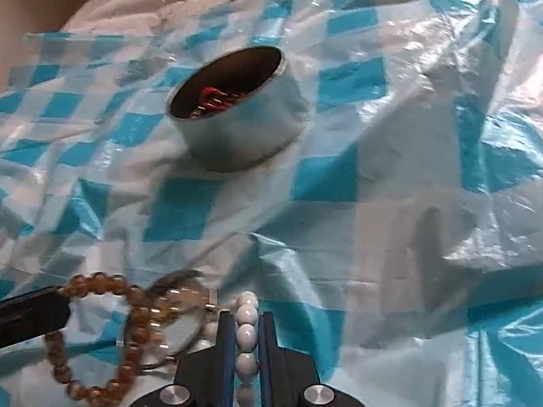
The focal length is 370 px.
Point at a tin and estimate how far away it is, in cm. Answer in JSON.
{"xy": [238, 115], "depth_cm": 22.8}
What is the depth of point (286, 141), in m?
0.25
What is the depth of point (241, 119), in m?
0.23
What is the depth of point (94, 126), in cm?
46.9
